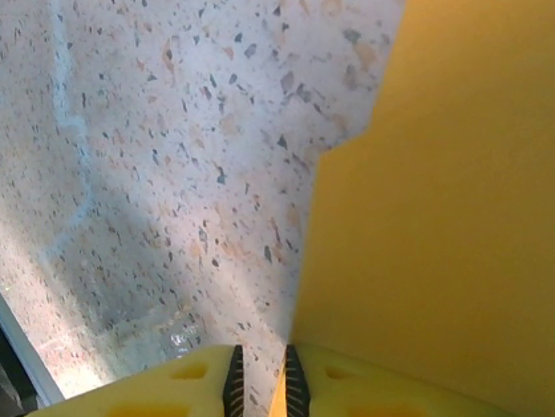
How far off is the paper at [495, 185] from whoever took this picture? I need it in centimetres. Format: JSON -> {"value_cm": 6}
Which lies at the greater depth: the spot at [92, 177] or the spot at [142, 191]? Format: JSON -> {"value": "spot at [92, 177]"}
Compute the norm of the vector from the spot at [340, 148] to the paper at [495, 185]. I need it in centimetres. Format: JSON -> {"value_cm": 2}
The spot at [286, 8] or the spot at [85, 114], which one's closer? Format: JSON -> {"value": "spot at [286, 8]"}
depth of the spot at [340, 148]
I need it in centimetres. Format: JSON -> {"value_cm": 7}
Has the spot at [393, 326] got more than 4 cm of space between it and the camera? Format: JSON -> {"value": true}
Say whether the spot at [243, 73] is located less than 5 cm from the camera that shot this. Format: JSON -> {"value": false}
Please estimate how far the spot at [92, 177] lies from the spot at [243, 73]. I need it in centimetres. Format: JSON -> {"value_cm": 8}
